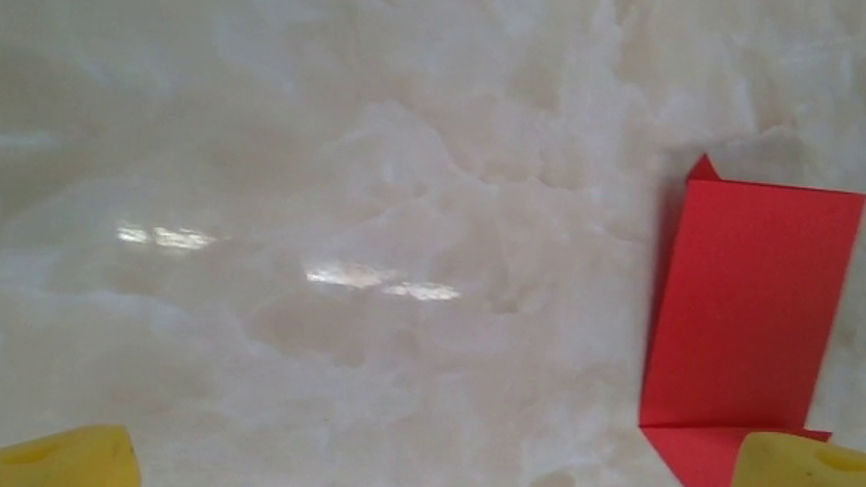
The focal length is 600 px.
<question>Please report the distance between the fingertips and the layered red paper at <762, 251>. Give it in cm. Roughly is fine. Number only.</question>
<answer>18</answer>
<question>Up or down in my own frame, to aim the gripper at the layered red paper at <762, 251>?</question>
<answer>down</answer>
